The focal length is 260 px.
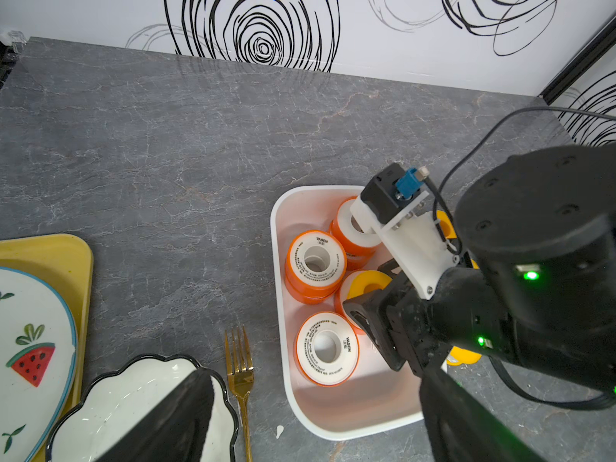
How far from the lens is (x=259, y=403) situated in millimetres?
269

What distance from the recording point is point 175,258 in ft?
1.057

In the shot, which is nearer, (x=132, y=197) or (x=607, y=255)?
(x=607, y=255)

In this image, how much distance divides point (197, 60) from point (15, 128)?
0.284m

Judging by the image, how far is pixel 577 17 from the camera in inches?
21.65

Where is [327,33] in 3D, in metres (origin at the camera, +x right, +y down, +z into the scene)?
(0.040, -0.367, 0.515)

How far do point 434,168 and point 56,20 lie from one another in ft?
2.264

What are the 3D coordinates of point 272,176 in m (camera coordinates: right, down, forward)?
(-0.055, -0.079, 0.403)

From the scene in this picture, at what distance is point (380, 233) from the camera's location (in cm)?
20.1

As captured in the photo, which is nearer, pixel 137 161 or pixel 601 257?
pixel 601 257

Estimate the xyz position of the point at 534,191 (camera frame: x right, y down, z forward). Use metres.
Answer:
(0.095, -0.015, 0.105)

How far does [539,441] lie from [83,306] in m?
0.532

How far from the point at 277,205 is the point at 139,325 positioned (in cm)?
19.2

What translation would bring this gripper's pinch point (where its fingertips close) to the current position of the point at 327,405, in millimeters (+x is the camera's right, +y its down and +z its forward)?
(19, 125, 181)

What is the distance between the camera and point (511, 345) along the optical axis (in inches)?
5.85

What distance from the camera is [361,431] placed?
0.707ft

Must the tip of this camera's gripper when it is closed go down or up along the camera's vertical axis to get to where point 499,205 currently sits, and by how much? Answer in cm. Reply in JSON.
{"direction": "up", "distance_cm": 6.2}

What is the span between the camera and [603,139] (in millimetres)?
596

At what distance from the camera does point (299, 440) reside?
261 millimetres

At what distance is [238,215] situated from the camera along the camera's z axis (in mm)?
363

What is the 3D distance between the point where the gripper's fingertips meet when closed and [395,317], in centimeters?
11.1

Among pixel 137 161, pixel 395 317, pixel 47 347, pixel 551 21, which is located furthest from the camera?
pixel 551 21

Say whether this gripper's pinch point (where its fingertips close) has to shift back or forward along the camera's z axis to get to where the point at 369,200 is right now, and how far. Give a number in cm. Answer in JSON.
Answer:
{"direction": "forward", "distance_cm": 10.5}

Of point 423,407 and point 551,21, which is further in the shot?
point 551,21

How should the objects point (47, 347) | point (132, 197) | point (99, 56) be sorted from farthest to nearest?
point (99, 56) > point (132, 197) > point (47, 347)

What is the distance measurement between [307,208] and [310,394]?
0.206 meters

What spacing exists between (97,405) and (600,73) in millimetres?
1074
